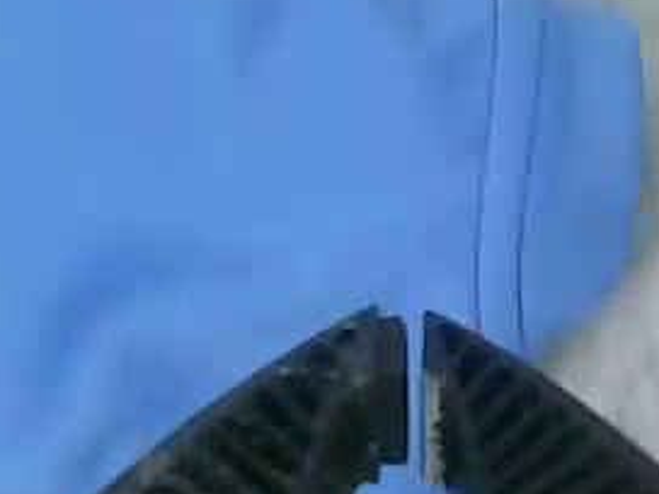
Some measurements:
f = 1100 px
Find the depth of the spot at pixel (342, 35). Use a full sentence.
The camera is separated from the spot at pixel (342, 35) by 0.183 metres.
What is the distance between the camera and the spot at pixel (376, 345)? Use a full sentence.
The spot at pixel (376, 345) lies at roughly 0.130 metres from the camera.
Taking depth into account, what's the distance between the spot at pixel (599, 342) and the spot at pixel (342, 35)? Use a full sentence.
distance from the spot at pixel (599, 342) to the spot at pixel (342, 35) is roughly 0.075 metres
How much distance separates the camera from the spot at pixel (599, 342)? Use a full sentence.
In camera coordinates, the spot at pixel (599, 342) has a depth of 0.204 metres.
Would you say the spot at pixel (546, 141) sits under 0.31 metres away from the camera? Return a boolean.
true
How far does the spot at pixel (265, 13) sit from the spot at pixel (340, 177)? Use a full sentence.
The distance of the spot at pixel (340, 177) from the spot at pixel (265, 13) is about 0.030 metres.
